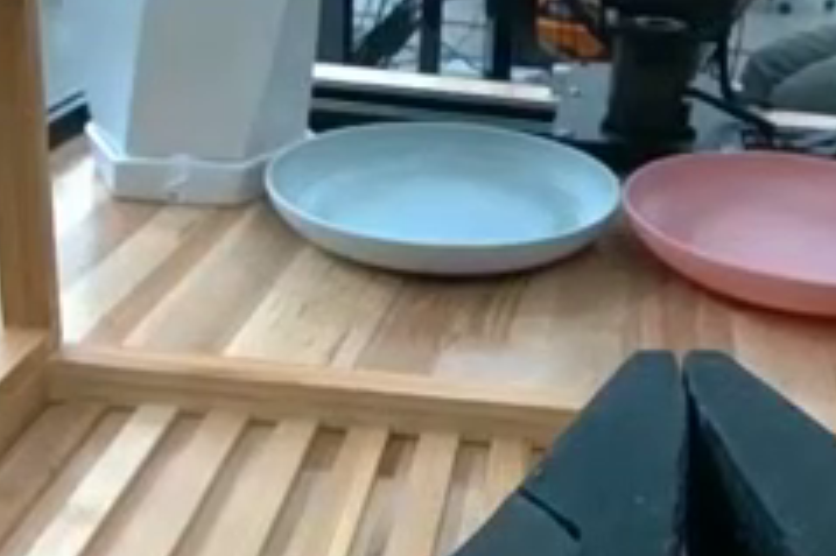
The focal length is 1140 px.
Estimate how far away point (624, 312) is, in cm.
56.4
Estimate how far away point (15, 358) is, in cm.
43.3
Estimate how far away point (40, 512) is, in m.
0.38
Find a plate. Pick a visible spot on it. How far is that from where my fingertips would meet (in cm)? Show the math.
Where the fingertips would meet: pixel (693, 403), depth: about 11.0 cm
Plate: pixel (428, 197), depth: about 66.8 cm
Forward = object depth - fingertip depth = 66.8 - 11.0 = 55.8 cm
Right of the fingertips: about -10.4 cm
Down from the fingertips: about -2.3 cm
Distance = sqrt(forward^2 + right^2 + down^2) = sqrt(55.8^2 + (-10.4)^2 + (-2.3)^2) = 56.8 cm
